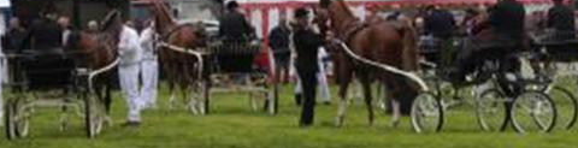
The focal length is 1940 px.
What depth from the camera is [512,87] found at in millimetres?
22170

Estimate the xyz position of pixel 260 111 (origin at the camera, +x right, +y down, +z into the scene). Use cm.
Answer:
(-44, 58, 2998)

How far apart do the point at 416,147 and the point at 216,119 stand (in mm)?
7445

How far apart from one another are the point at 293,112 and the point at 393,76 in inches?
224

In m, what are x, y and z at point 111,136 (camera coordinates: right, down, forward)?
(-2.17, 0.77, 23.77)

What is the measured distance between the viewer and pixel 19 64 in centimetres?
2458

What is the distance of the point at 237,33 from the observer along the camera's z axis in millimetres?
31485

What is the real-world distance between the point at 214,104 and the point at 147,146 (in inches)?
421

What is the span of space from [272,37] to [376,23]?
10.7 m

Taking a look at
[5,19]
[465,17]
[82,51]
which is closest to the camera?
[82,51]

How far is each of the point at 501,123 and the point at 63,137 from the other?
5.34 m

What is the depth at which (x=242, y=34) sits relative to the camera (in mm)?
31486

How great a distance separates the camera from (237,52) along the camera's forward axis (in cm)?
2938

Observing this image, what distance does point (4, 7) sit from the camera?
4414 centimetres

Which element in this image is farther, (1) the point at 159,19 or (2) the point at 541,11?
(2) the point at 541,11

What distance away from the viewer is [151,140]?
2302 centimetres

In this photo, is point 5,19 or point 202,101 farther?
point 5,19

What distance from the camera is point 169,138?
76.0ft

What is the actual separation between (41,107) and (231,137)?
326 cm

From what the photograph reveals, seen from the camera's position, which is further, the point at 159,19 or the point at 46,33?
the point at 159,19

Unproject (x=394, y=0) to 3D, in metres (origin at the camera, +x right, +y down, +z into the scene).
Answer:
(2.35, -1.64, 43.36)

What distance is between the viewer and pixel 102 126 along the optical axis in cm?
2564

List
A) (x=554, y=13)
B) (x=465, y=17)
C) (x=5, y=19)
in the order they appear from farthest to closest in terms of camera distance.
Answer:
(x=5, y=19), (x=465, y=17), (x=554, y=13)
